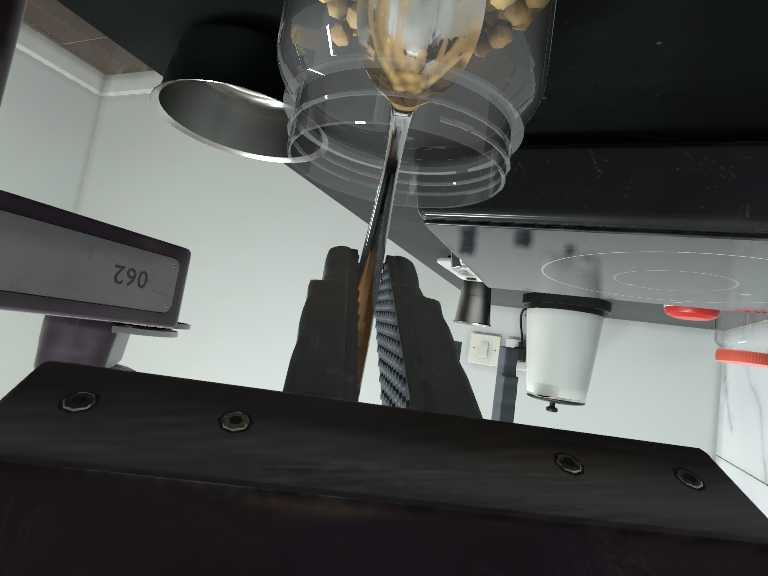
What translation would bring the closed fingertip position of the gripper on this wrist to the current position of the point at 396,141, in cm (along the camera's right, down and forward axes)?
(1.1, -4.4, -3.2)

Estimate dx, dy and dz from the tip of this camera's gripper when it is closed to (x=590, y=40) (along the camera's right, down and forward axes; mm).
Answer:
(102, -111, 30)

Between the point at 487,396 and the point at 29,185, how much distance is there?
6.511 ft

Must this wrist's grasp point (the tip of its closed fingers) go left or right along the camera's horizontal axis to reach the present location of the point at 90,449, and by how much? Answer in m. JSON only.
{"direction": "left", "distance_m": 0.029}

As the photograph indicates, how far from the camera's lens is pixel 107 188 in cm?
205.9

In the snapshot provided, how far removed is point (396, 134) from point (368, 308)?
0.066 metres

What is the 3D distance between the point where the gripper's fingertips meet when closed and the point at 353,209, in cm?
39.2

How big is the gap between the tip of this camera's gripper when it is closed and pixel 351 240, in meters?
1.398

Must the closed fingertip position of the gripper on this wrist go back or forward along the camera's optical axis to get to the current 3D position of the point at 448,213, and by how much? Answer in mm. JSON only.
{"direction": "forward", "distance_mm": 134}

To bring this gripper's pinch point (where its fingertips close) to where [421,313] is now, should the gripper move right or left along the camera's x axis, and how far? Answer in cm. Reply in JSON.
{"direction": "right", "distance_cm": 1.8}

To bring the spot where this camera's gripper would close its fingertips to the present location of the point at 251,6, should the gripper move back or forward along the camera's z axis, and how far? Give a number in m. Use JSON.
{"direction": "forward", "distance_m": 0.043}

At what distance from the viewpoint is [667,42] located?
210 mm

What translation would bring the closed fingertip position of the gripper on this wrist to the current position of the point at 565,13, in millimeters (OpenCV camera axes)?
(85, -115, 16)

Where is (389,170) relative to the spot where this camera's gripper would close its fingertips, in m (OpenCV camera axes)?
(0.009, -0.036, -0.029)

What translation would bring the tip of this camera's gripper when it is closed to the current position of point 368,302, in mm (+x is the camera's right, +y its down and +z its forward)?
(1, 9, -4)

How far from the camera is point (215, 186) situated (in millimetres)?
1831

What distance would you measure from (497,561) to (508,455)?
0.065ft

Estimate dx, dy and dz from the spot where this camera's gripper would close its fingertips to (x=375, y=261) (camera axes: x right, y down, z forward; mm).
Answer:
(4, -6, -13)

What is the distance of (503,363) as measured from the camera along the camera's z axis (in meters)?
0.603

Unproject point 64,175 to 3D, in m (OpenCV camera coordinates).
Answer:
(-1.395, -0.491, 2.050)
